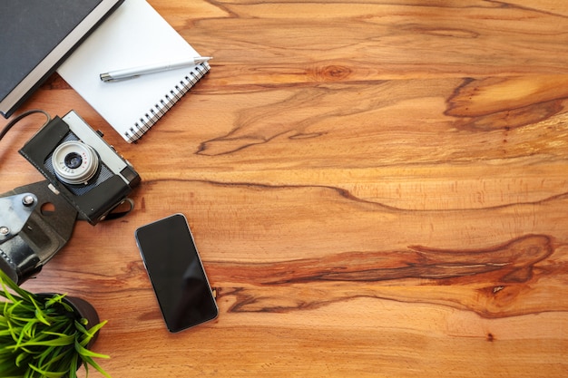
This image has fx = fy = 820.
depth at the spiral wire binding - 102 centimetres
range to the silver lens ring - 96 centimetres
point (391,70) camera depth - 104 centimetres
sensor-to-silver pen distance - 102 centimetres
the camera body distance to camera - 96 centimetres
